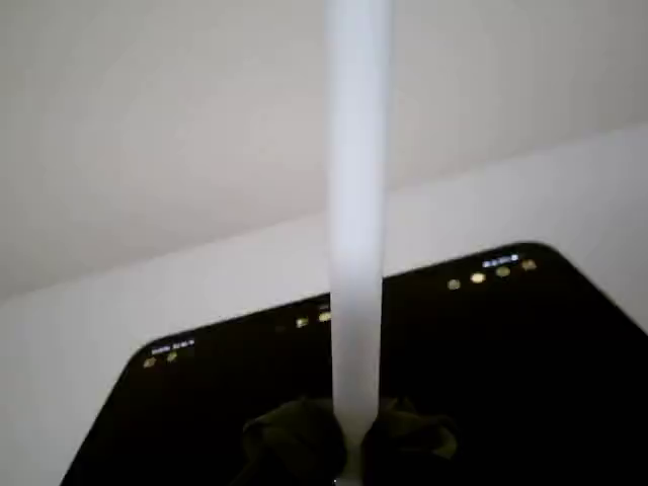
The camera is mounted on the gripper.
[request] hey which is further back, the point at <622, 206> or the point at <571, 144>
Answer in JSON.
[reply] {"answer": "point at <571, 144>"}
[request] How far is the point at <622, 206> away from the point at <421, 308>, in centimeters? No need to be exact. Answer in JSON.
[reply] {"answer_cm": 11}
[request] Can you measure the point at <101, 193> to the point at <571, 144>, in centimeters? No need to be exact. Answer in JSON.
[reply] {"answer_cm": 31}
